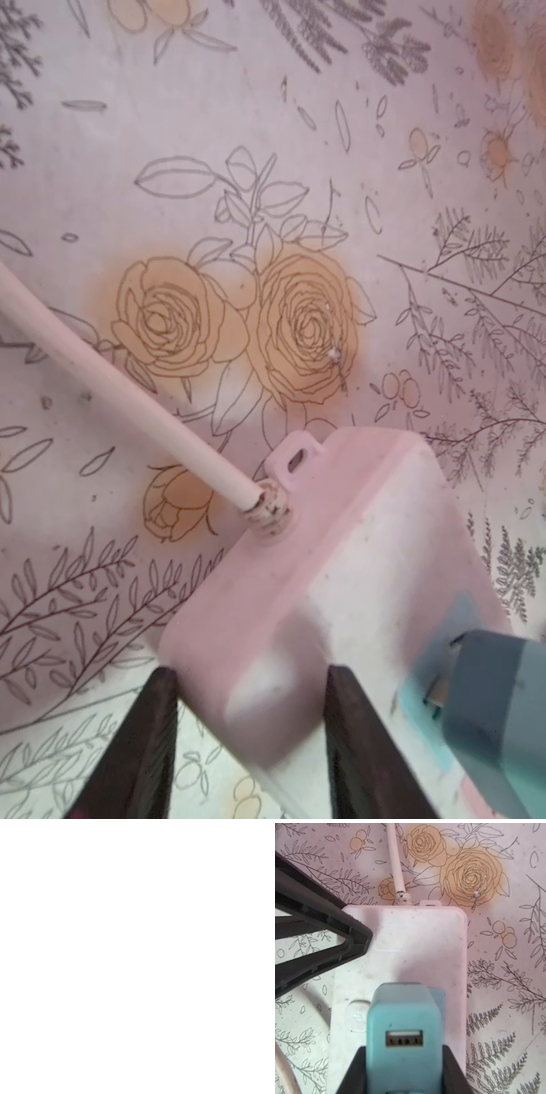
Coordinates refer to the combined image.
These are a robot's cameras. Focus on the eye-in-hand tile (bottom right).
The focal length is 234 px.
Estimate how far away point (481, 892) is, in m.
0.162
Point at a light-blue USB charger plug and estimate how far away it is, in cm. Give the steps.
Pixel: (402, 1028)
Opposite edges: (366, 1061), (442, 1062)
Span in pixels = sqrt((442 - 366)^2 + (1062 - 1061)^2) = 76 px
Actual span: about 2.5 cm
Distance = focal length * actual span / span in pixels = 234 * 2.5 / 76 = 7.7 cm
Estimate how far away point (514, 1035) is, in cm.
14.9
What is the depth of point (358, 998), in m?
0.135
